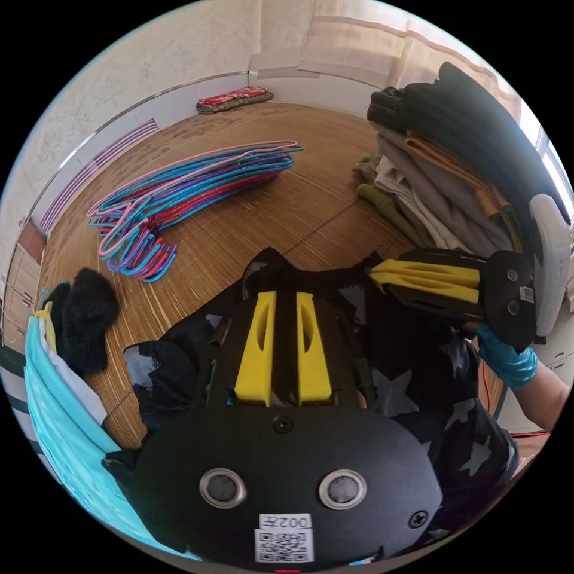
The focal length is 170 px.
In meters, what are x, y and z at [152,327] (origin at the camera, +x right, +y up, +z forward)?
(-0.185, -0.047, 0.179)

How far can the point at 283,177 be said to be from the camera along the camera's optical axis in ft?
1.028

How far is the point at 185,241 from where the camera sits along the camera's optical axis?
9.33 inches

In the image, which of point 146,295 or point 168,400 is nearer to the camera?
point 168,400

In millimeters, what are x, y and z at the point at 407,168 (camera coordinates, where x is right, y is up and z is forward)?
(182, 192, 183)

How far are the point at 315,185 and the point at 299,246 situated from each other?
0.174 m

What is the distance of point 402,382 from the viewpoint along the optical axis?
0.474 ft

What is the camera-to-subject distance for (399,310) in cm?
17.8

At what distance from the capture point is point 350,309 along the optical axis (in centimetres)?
18.2

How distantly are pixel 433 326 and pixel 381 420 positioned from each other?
7.69 inches

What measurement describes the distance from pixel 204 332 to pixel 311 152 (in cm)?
50.7

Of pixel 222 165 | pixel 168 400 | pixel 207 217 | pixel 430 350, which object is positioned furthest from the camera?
pixel 207 217

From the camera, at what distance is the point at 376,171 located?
0.834 ft

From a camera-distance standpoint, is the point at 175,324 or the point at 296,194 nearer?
the point at 175,324

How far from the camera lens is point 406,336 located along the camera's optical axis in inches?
6.53

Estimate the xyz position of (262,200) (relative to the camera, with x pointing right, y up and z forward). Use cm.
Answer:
(-5.0, 16.6, 27.8)

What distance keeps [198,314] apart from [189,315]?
15mm

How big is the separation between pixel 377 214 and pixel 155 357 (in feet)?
1.336

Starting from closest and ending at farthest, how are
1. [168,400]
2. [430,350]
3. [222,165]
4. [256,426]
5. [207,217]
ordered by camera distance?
[256,426] → [168,400] → [430,350] → [222,165] → [207,217]

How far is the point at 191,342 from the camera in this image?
0.164m

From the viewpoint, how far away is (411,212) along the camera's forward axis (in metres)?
0.222

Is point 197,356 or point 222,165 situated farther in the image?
point 222,165

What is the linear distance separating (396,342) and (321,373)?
0.469 ft
